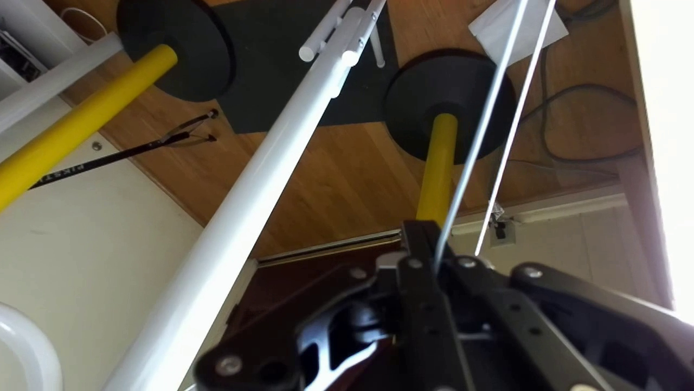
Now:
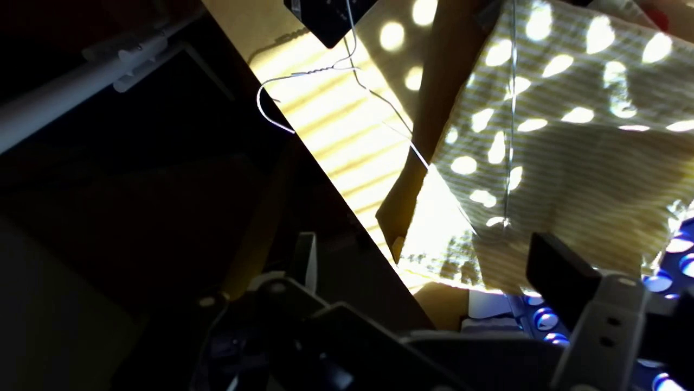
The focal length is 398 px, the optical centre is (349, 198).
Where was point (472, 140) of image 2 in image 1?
out of view
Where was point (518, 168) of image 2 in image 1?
out of view
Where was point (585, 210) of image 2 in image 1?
out of view
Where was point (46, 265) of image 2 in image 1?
[166, 210]
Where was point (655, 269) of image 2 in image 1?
out of view
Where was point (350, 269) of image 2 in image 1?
hidden
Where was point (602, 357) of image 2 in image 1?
on the gripper
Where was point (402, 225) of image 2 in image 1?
out of view
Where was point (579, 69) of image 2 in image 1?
out of view
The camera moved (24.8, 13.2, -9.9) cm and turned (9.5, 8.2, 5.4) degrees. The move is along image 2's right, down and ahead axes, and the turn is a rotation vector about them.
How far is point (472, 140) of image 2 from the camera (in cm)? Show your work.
Match in image 1: out of view, so can't triangulate
Depth by eye ≈ 38.2 cm
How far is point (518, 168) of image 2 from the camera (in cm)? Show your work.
Match in image 1: out of view, so can't triangulate
Depth by eye ≈ 39.2 cm
